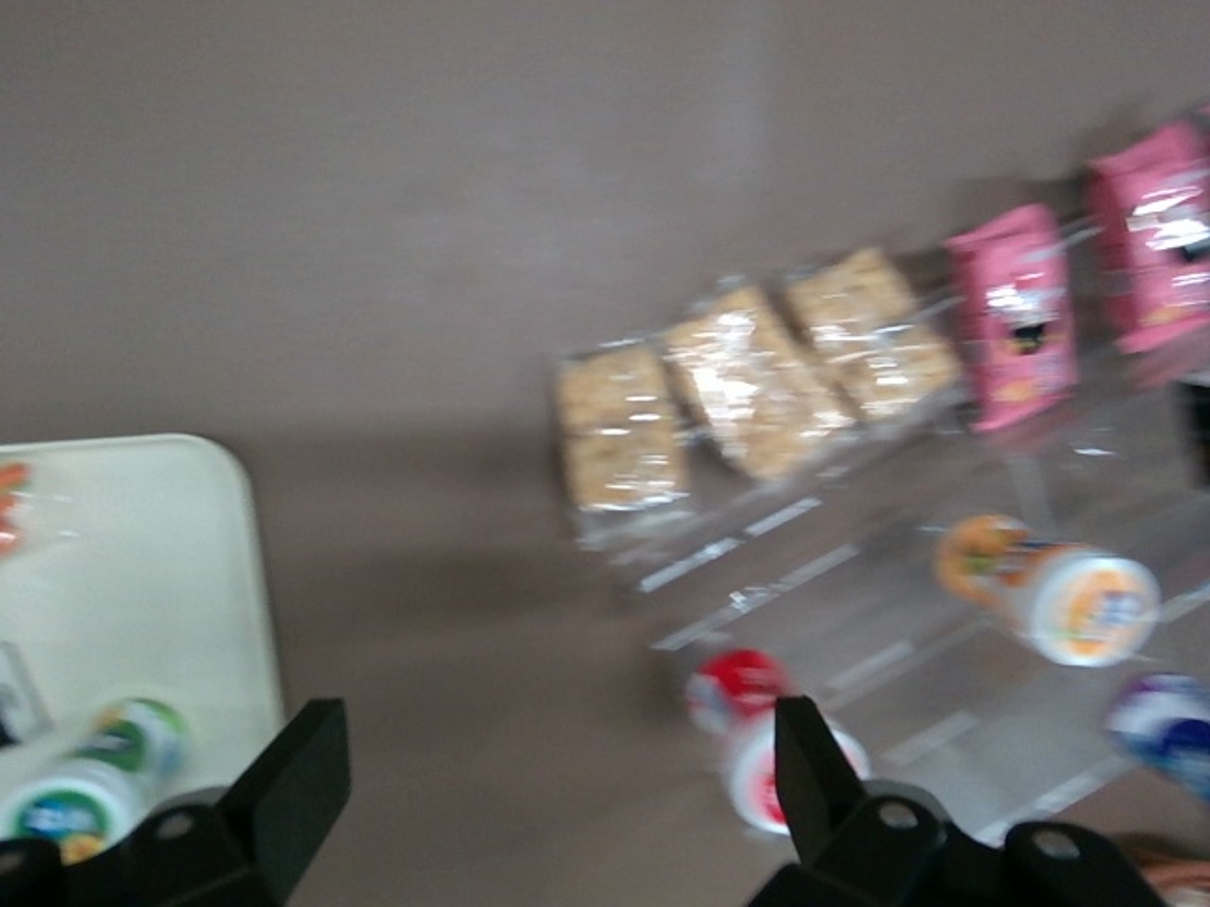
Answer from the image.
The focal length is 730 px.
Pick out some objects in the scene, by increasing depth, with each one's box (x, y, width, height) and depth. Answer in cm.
orange and white canister: [936, 514, 225, 153]; 33.4 cm
blue and white package: [1106, 673, 104, 128]; 35.1 cm
green and white canister: [0, 699, 185, 165]; 35.5 cm
red and white canister: [686, 648, 184, 187]; 36.0 cm
pink snack bag: [945, 204, 133, 227]; 41.7 cm
pink snack bag: [1089, 123, 121, 230]; 41.8 cm
white tray: [0, 435, 284, 362]; 42.1 cm

